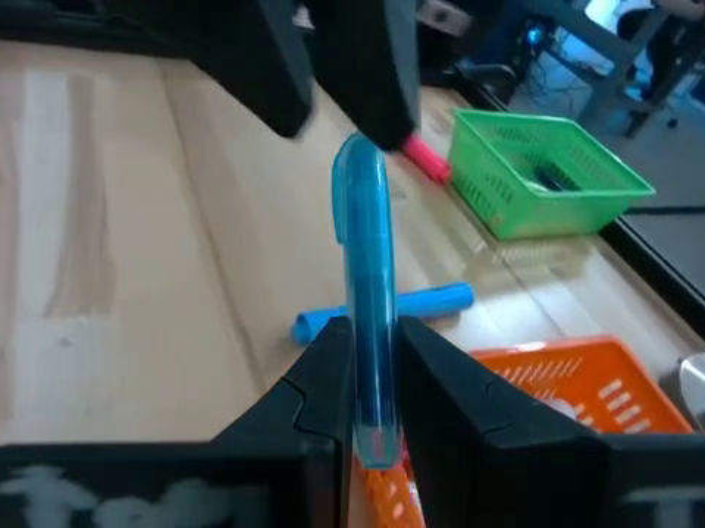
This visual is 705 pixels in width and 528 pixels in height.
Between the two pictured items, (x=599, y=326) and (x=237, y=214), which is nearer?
(x=237, y=214)

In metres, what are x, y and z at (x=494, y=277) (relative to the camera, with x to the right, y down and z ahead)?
(0.102, 0.010, 0.349)

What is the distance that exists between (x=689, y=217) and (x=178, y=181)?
3.122m

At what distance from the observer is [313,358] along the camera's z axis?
3.26 inches

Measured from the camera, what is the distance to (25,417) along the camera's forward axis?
0.187m

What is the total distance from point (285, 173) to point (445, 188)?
14.3 centimetres

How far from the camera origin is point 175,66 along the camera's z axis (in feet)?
1.380

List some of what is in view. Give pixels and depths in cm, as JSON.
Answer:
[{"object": "blue marker", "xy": [363, 317], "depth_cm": 11.1}]

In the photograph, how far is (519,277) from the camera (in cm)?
35.9

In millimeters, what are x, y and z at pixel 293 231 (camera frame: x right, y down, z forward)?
(-40, -22, 317)

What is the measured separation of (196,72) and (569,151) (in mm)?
357

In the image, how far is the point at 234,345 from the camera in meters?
0.241

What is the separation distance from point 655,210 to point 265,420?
3069 millimetres

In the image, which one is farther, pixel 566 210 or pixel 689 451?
pixel 566 210

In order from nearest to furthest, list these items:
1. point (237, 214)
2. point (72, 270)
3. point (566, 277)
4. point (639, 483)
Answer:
point (639, 483) → point (72, 270) → point (237, 214) → point (566, 277)

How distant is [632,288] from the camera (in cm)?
39.8

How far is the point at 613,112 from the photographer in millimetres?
3334

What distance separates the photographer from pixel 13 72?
1.119 ft
